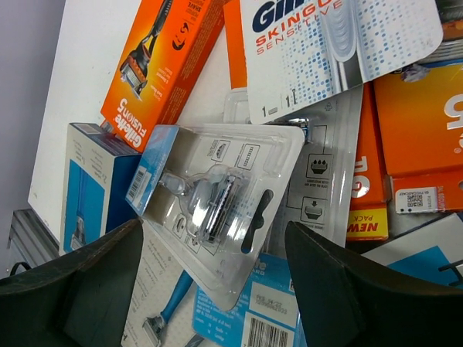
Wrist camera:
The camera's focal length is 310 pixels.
> distance gripper fingertips→the orange box at <173, 35>?
The orange box at <173, 35> is 218 mm away.
> How far must I translate sideways so my jaws align with the white Gillette Skinguard card at <312, 49>?
Maybe 59 mm to the right.
> Forward distance along the tool axis, fingertips to the white Gillette Skinguard card at <312, 49>?
Roughly 86 mm ahead of the tips.
> I want to know how far the white Gillette pack at <209, 183> is from the camera.
Looks like 191 mm.
